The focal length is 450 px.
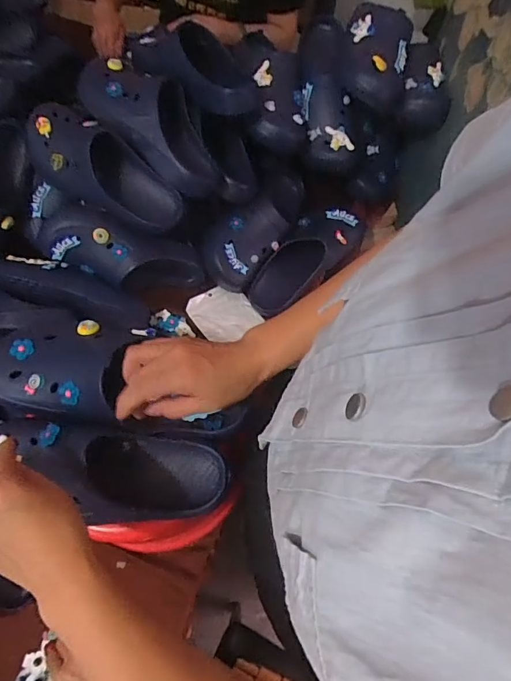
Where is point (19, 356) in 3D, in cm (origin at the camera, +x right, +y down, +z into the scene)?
(-26.8, 1.9, 50.8)

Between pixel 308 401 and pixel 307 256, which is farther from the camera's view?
pixel 307 256

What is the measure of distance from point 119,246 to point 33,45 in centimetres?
63.5

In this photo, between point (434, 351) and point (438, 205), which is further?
point (438, 205)

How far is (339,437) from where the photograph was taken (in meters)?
0.24

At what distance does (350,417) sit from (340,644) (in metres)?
0.10

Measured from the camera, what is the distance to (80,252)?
76.7 centimetres

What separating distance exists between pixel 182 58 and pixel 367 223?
1.761ft

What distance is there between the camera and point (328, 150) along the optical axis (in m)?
0.85

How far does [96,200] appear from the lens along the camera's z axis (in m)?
0.75

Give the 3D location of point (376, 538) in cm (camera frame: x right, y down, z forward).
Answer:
(5.4, 8.8, 19.8)

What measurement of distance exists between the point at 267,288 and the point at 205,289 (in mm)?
124

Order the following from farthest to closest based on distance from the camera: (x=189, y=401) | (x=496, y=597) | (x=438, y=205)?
(x=189, y=401)
(x=438, y=205)
(x=496, y=597)

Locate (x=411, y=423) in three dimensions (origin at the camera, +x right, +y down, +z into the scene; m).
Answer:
(0.071, 0.038, 0.203)

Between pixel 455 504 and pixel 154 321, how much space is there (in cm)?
73.6

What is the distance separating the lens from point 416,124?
34.81 inches

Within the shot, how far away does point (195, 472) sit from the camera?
19.92 inches

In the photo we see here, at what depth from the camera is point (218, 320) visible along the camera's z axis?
0.87m

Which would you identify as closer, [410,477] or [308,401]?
[410,477]

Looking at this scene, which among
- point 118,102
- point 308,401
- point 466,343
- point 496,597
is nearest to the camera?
point 496,597

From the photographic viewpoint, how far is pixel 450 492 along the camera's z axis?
178 mm

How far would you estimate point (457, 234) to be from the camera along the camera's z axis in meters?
0.22

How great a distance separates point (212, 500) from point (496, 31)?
2.569ft
